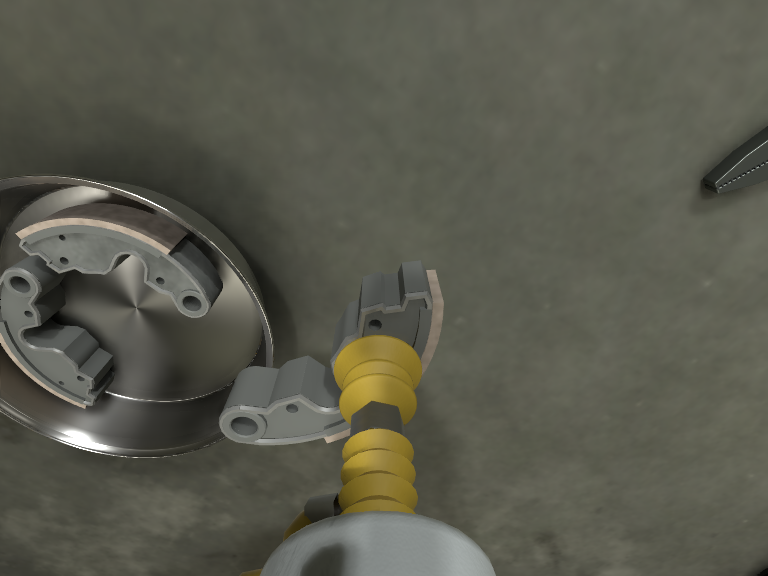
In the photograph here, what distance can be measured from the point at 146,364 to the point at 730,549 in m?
0.457

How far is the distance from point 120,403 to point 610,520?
0.350 m

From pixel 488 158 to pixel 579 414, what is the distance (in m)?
0.177

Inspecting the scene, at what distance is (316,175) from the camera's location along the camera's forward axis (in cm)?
20.1

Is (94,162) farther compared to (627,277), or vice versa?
(627,277)

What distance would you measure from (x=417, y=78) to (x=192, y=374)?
0.191 metres

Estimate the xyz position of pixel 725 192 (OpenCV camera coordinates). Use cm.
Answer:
(16.3, -4.6, 20.8)

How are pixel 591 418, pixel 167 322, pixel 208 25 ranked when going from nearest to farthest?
pixel 208 25, pixel 167 322, pixel 591 418

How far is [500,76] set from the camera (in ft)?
0.598

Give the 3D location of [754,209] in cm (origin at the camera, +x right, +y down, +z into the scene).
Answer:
(18.0, -3.8, 21.2)

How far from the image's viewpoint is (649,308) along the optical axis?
0.239 metres

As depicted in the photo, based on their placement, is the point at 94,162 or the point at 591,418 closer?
the point at 94,162

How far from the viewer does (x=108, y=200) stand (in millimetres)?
193

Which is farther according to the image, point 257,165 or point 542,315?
point 542,315

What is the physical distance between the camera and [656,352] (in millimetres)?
254

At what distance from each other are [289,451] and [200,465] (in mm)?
63

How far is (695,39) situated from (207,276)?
0.229 metres

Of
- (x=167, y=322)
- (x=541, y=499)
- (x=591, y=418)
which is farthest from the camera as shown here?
(x=541, y=499)

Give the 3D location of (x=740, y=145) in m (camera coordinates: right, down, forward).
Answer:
(0.161, -0.064, 0.197)

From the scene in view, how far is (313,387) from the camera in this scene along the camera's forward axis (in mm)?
135

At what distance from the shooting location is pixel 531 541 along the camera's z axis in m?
0.343

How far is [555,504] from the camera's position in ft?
1.052

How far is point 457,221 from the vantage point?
213mm
